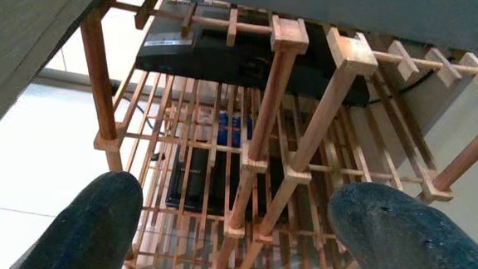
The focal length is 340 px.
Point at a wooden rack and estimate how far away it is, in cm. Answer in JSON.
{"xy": [268, 236], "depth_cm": 61.7}
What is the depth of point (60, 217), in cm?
7.2
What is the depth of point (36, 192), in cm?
87.8
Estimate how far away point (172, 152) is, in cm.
95.6
